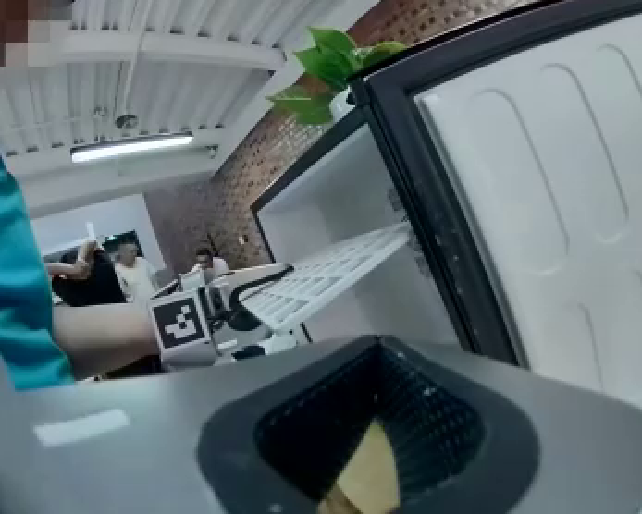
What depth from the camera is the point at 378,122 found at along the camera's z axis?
0.603 feet

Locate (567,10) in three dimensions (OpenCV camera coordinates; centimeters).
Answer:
(17.1, -17.0, 9.9)

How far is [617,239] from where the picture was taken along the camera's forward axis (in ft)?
0.435

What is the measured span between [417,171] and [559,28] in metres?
0.154

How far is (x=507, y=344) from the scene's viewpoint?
0.188 metres

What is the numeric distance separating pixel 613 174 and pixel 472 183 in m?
0.106

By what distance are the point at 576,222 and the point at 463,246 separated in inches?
3.34

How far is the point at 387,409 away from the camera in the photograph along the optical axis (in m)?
0.105

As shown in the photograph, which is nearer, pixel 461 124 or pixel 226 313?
pixel 461 124

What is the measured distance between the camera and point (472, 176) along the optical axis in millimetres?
168

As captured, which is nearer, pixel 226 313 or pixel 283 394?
pixel 283 394

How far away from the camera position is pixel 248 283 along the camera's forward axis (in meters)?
0.368

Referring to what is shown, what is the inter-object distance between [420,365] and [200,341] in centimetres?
27.5

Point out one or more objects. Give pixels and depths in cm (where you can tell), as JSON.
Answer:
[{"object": "shelf", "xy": [335, 265]}, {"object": "fridge door", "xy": [628, 213], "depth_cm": 12.4}]

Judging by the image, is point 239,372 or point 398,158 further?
point 398,158

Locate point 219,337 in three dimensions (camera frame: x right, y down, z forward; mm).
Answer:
(-119, 95, 331)

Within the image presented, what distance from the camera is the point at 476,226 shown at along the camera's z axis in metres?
0.176

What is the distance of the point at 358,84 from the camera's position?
0.183 m
